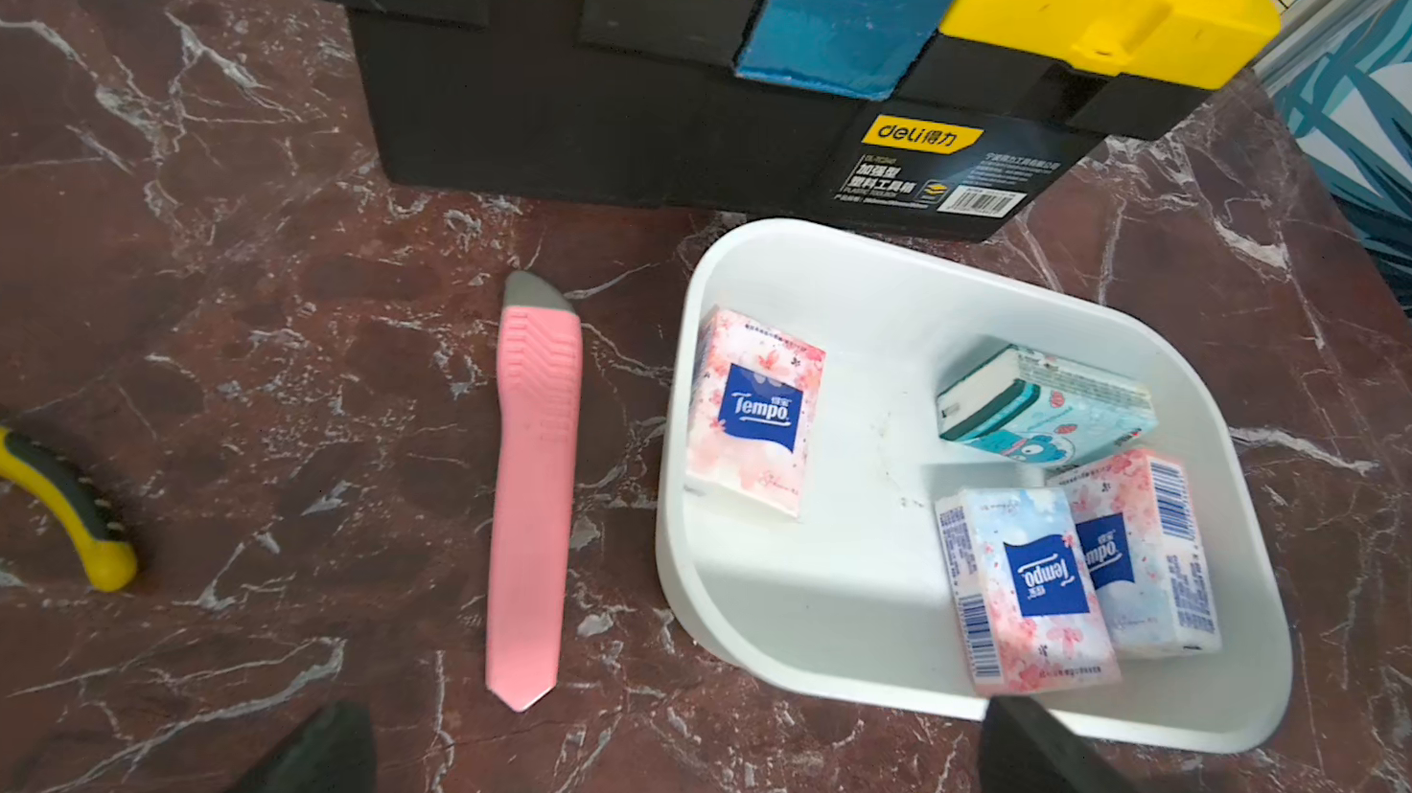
**Question:** Compute the depth of the teal pack @ (1041, 410) in camera coordinates.
(1) 28 cm (2) 41 cm
**Answer:** 1

**Question:** Compute the depth of the pink pack @ (755, 410) in camera coordinates.
(1) 26 cm (2) 13 cm
**Answer:** 1

**Question:** Compute the depth of the pink utility knife in camera coordinates.
(1) 24 cm (2) 13 cm
**Answer:** 1

**Question:** need width of the pink utility knife
(1) 3 cm (2) 6 cm
**Answer:** 1

